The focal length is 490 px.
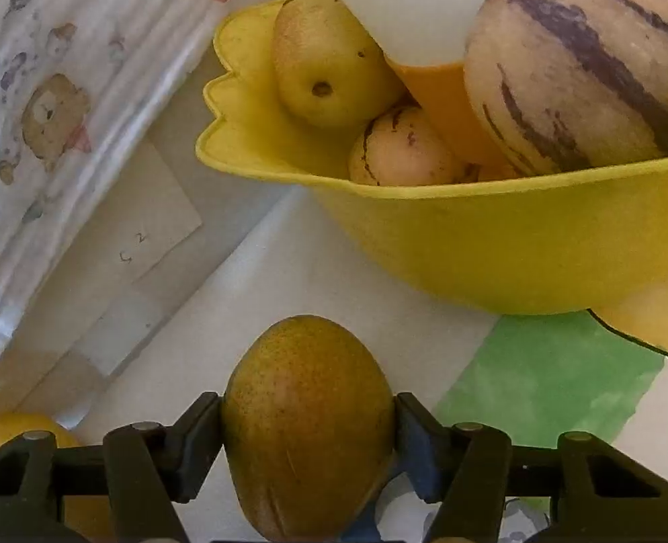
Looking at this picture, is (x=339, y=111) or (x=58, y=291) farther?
(x=58, y=291)

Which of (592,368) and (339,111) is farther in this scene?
(339,111)

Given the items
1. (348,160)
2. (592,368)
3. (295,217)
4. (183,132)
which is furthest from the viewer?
(295,217)

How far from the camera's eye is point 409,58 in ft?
0.419

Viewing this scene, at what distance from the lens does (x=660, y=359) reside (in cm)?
14.0

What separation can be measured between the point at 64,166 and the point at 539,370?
18.0 centimetres

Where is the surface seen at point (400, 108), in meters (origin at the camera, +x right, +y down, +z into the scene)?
(0.024, -0.059, 0.174)

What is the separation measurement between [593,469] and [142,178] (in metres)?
0.202

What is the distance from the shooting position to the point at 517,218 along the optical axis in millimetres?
95

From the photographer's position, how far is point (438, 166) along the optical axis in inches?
6.42

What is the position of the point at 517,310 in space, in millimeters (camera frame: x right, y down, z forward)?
(60, 13, 157)

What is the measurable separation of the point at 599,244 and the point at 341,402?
0.073 meters

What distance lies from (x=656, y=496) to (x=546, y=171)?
60 mm

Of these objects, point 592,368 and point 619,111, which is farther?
point 592,368

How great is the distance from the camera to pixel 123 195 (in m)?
0.206

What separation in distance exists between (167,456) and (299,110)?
0.407ft

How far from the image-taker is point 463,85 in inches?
4.78

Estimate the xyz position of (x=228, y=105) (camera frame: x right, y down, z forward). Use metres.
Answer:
(-0.034, -0.054, 0.155)

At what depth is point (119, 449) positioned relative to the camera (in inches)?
3.26

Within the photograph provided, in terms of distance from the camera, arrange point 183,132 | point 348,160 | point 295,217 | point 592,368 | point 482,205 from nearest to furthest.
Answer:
1. point 482,205
2. point 592,368
3. point 348,160
4. point 183,132
5. point 295,217

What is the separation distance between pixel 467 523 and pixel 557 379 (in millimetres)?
105

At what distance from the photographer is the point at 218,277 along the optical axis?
9.68 inches

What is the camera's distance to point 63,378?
0.211m
